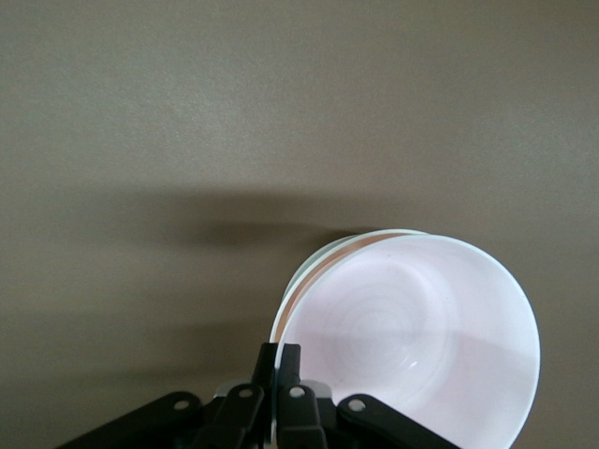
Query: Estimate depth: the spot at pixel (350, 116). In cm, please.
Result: 20.0
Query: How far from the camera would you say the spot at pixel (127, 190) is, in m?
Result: 0.185
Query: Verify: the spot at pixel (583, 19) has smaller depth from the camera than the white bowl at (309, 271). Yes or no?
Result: No
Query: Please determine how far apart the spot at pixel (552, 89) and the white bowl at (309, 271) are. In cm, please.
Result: 18.8
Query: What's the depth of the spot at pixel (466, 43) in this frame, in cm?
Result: 20.4
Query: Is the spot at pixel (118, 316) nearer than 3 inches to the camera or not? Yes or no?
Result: No
